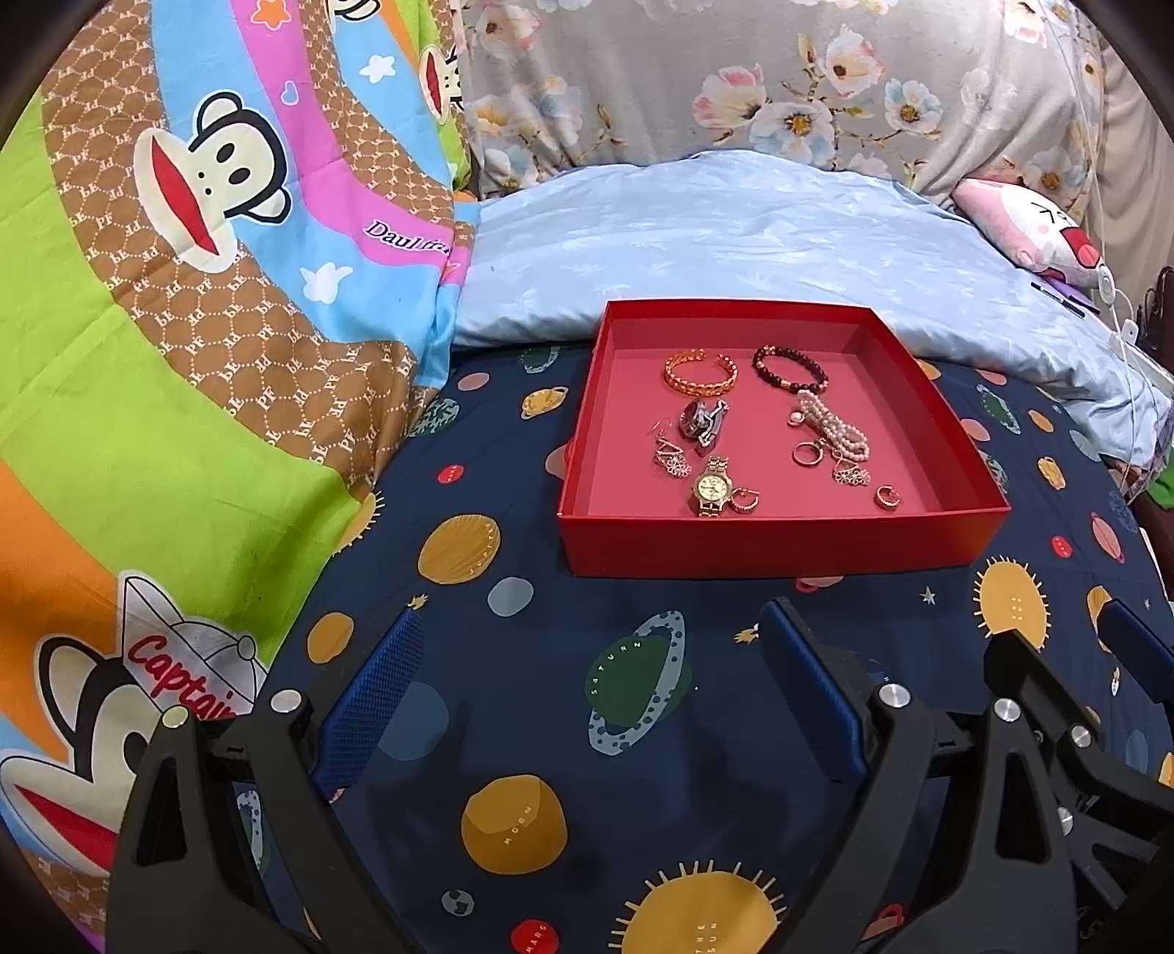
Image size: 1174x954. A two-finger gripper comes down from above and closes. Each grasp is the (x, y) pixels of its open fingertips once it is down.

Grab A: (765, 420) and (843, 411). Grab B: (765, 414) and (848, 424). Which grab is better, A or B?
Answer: A

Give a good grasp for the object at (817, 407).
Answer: [[781, 437], [831, 404]]

